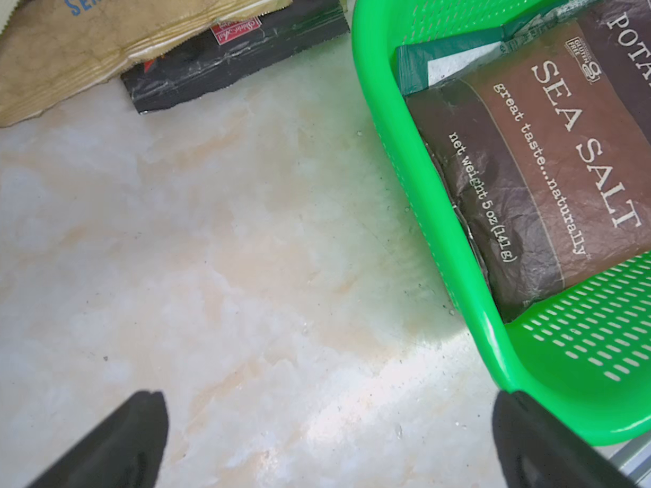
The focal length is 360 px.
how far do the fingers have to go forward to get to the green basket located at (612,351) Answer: Looks like 0.085 meters.
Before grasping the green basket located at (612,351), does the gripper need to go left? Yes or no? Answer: no
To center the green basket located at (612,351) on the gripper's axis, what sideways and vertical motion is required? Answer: It's 0.171 meters right and 0.080 meters down.
